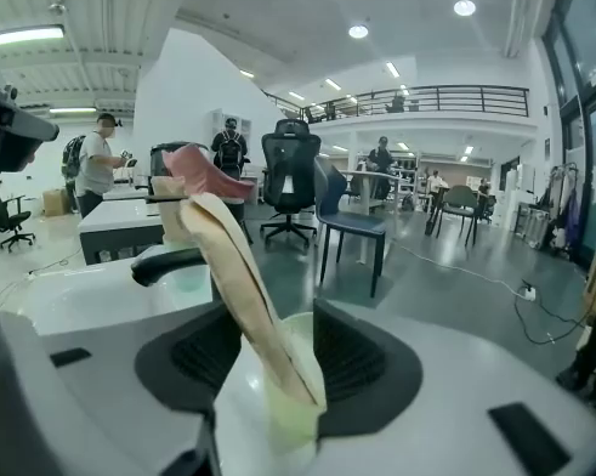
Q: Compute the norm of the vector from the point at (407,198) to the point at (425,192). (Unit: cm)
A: 92.3 centimeters.
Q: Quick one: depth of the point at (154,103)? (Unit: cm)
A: 170.1 centimeters.
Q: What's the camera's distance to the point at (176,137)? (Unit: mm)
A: 2321 millimeters.
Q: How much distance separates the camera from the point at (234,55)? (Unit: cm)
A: 468.0 centimeters.
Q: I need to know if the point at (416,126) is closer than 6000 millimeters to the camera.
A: Yes.
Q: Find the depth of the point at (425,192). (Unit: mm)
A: 4856 millimeters.
